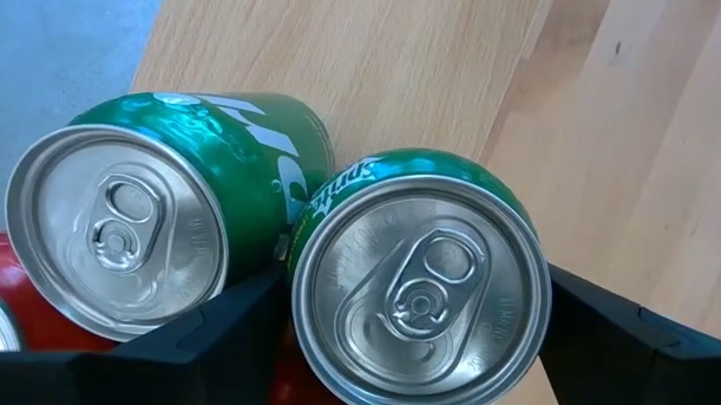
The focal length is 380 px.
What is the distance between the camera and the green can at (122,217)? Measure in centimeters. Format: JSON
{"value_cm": 8.7}
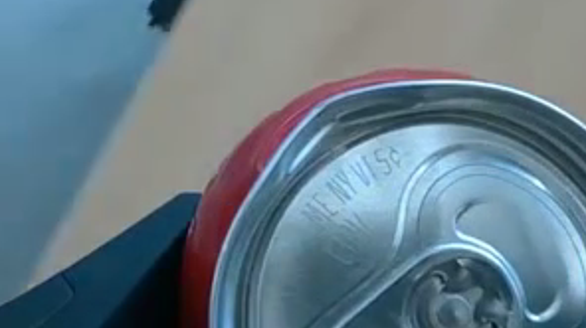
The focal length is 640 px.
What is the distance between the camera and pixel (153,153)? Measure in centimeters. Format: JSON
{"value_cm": 25.7}
